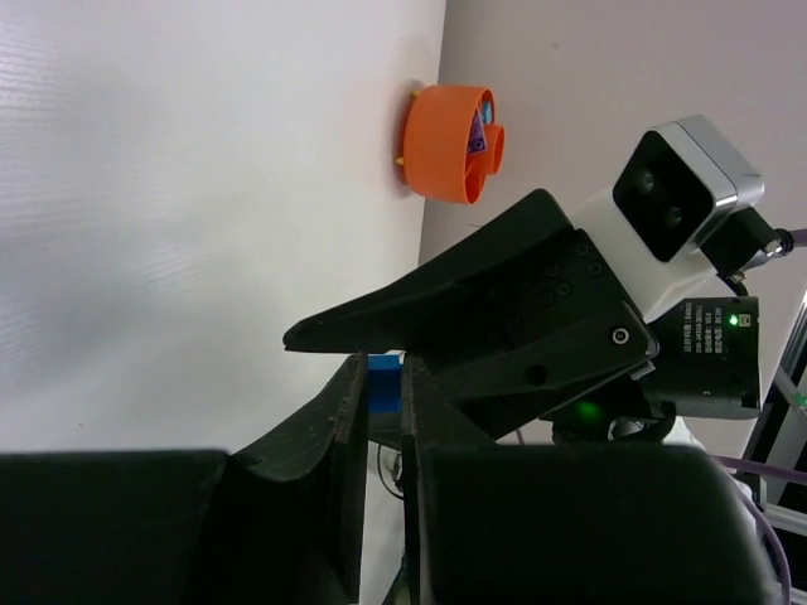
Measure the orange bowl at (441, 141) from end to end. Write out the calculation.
Real size ≈ 14.0 cm
Opposite edges: (442, 201), (460, 86)
Size in the image = √((460 - 442)² + (201 - 86)²) = 116 px
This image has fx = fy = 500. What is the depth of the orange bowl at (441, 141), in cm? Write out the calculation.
Distance from the camera = focal length · real size / size in the image = 500 · 14.0 / 116 = 60.3 cm
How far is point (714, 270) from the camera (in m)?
0.195
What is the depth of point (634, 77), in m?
0.689
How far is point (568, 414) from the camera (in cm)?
30.8
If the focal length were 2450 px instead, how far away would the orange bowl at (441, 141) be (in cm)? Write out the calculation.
Distance from the camera = focal length · real size / size in the image = 2450 · 14.0 / 116 = 295.7 cm
